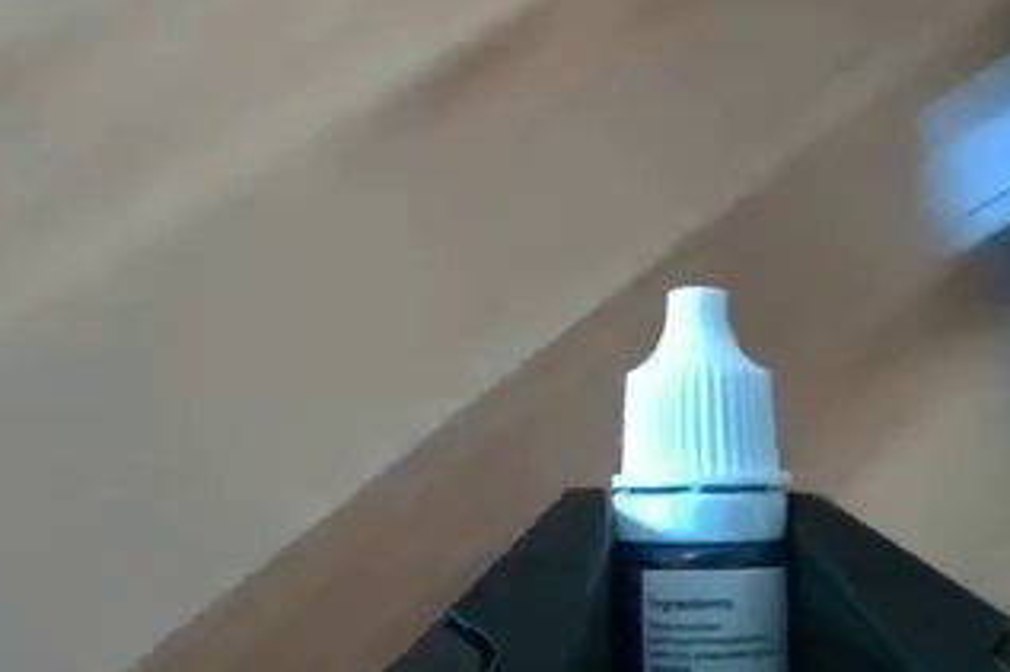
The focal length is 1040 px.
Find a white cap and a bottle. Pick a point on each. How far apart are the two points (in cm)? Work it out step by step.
White cap: pixel (699, 390), depth ≈ 9.8 cm
Bottle: pixel (699, 485), depth ≈ 9.5 cm
Difference in the image plane ≈ 0.9 cm
Depth difference = 9.8 - 9.5 = 0.3 cm
Straight-line distance = √(difference in the image plane² + depth difference²) = √(0.9² + 0.3²) = 0.9 cm
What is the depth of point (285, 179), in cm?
13.7
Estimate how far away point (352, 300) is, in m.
0.14
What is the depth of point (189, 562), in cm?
12.2
